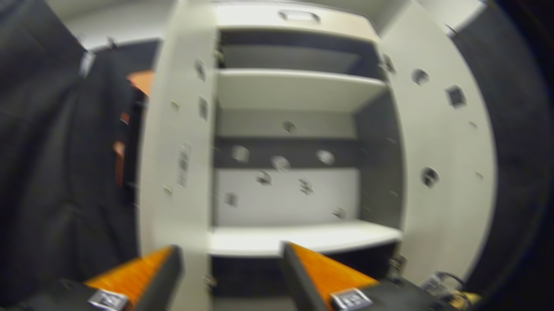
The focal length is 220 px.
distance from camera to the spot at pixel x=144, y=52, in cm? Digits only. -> 87.8
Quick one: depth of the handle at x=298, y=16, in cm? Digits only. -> 50.8
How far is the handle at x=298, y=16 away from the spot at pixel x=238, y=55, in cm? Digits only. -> 24.1
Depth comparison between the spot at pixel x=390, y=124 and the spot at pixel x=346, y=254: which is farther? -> spot at pixel x=346, y=254
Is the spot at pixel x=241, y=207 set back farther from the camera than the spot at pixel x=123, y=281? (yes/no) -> yes
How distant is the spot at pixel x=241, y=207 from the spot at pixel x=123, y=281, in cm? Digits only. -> 55.6
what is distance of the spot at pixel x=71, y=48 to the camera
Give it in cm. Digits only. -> 54.0
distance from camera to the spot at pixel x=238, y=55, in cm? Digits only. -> 59.2
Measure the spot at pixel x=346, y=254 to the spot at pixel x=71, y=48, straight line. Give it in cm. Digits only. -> 161.5
